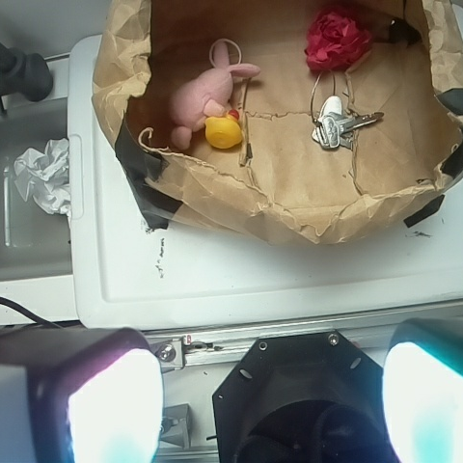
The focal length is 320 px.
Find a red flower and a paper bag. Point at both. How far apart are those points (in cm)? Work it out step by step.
Red flower: pixel (337, 42), depth ≈ 27.0 cm
Paper bag: pixel (277, 188), depth ≈ 29.2 cm
Offset across the image ≈ 13.5 cm
Depth offset = 29.2 - 27.0 = 2.2 cm
Distance = √(offset across the image² + depth offset²) = √(13.5² + 2.2²) = 13.7 cm
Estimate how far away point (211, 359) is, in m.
0.28
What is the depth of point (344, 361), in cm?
24.5
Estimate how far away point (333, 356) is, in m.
0.25
